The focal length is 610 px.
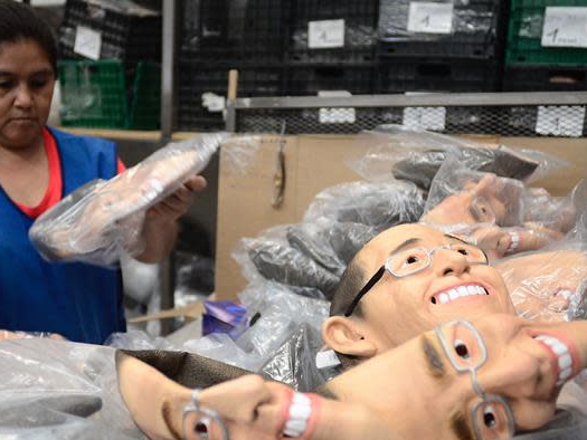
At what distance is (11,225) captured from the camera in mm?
1362

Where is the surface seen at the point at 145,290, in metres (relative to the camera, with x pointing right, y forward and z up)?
(-0.71, 2.84, -0.34)

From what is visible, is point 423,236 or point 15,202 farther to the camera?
point 15,202

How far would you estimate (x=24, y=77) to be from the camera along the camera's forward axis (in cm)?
133

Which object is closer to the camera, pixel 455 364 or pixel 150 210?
pixel 455 364

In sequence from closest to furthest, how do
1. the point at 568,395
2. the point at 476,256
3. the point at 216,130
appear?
the point at 568,395
the point at 476,256
the point at 216,130

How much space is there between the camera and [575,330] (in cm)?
59

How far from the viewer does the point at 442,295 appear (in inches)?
28.9

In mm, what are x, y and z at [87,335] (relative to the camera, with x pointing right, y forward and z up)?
(-519, 1485, -292)

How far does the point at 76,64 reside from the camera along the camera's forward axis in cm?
255

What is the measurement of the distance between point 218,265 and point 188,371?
1212mm

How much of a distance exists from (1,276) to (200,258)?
5.39ft

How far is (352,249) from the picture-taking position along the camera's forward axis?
1.24m

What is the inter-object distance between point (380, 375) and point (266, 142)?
1.29 meters

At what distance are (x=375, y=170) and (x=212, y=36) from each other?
1304 millimetres

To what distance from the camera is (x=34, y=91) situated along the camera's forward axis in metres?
1.37

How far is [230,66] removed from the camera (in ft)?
8.14

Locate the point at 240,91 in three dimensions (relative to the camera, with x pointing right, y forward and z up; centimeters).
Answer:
(-22, 251, 53)

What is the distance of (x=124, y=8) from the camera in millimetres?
2579

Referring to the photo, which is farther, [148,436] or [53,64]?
[53,64]

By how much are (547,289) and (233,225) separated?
3.57 ft

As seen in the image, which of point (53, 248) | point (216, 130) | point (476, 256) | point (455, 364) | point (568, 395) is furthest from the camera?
point (216, 130)

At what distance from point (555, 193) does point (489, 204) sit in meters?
0.39
